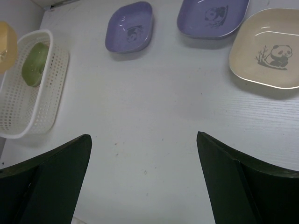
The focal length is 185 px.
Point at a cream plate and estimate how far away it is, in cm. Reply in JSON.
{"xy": [268, 49], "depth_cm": 34.7}
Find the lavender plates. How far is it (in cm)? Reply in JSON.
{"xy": [129, 27], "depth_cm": 52.0}
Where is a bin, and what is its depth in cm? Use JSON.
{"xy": [28, 93], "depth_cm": 68.9}
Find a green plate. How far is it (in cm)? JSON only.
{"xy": [34, 64], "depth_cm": 63.7}
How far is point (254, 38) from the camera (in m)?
0.359
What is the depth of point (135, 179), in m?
0.416
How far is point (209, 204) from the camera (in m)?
0.337
